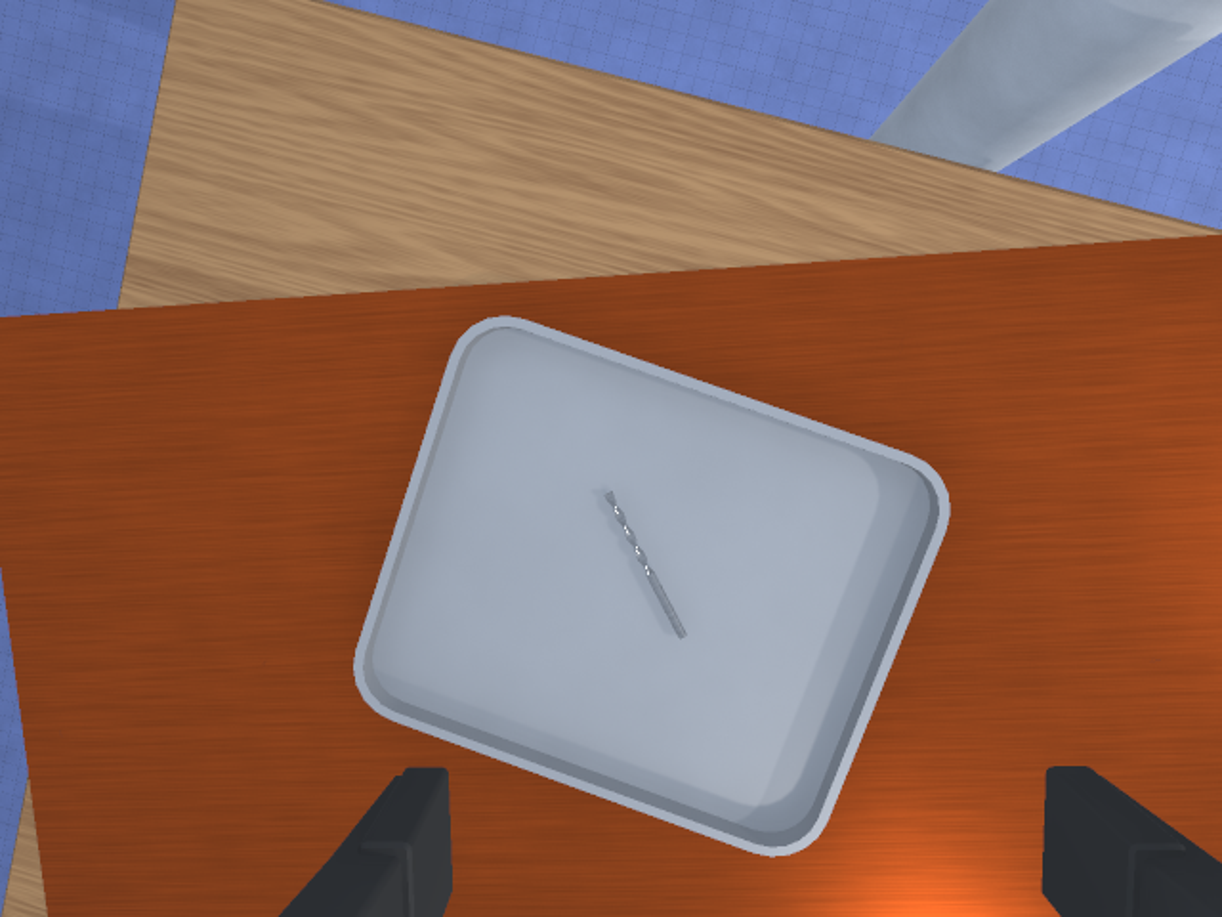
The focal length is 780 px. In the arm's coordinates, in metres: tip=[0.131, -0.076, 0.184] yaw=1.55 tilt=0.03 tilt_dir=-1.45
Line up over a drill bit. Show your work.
Drill bit: at (648, 570)
Going straight down, the gripper lands at: (694, 568)
Error right in the image: about -0.017 m
Error up in the image: about 0.000 m
Image right, in the arm's axes = (cos(yaw), sin(yaw)) = (cos(1.55), sin(1.55)) = (0.021, 1.000)
Image up, in the arm's axes = (-sin(yaw), cos(yaw)) = (-1.000, 0.021)
Move = error right * image right + error up * image up = -0.017 * (0.021, 1.000) + 0.000 * (-1.000, 0.021) = (0.000, -0.017) m
Goal = tip + move = (0.131, -0.076) + (0.000, -0.017) = (0.131, -0.093) m
Distance to move = sqrt(0.000^2 + (-0.017)^2) = 0.017 m
Lined up before the move (within 0.02 m)? 0.017 < 0.02, so yes
